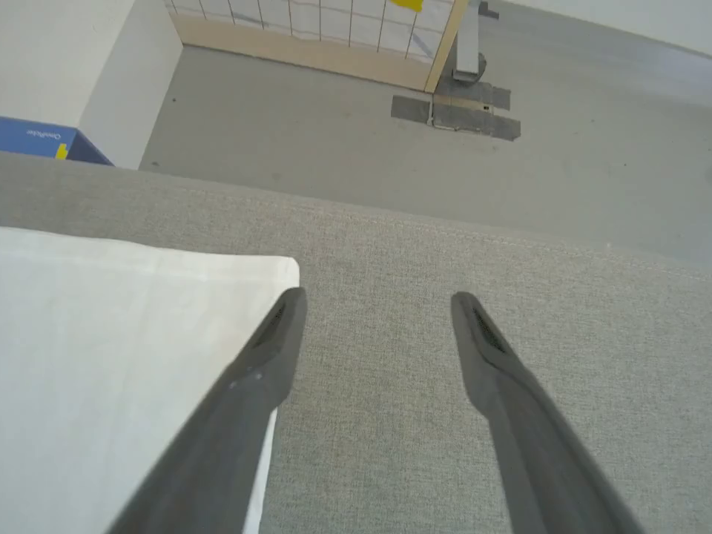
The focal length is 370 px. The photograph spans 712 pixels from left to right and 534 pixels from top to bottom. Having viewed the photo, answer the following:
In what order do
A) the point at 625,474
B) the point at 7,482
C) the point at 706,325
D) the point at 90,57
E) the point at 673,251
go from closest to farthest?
the point at 7,482 → the point at 625,474 → the point at 706,325 → the point at 90,57 → the point at 673,251

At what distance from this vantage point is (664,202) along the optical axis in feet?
2.235

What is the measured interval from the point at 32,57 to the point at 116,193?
0.464 metres

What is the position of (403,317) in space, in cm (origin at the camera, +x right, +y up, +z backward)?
(2.7, -2.9, -20.8)

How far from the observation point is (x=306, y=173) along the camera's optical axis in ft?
2.078

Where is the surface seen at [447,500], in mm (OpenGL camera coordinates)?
(45, -114, -176)

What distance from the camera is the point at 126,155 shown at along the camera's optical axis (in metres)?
0.580

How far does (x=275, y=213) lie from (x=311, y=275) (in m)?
0.047

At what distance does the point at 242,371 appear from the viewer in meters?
0.078

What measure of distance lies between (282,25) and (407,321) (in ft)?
2.013

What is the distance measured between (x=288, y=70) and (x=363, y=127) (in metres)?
0.187

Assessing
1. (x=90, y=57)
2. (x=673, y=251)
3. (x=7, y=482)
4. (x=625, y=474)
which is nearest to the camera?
(x=7, y=482)

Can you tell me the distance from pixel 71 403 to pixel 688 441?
0.337m

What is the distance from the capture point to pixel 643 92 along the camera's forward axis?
2.465 feet

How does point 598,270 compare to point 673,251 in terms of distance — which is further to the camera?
point 673,251

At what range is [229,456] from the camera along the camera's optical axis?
64 millimetres

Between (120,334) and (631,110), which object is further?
(631,110)

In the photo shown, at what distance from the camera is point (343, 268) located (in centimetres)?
21.6

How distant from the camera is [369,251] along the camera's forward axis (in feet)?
0.732

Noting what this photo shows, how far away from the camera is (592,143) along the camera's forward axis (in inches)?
27.54

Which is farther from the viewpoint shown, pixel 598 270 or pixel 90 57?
pixel 90 57

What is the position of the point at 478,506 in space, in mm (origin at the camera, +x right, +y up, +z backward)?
(60, -118, -176)

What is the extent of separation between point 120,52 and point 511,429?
676 millimetres
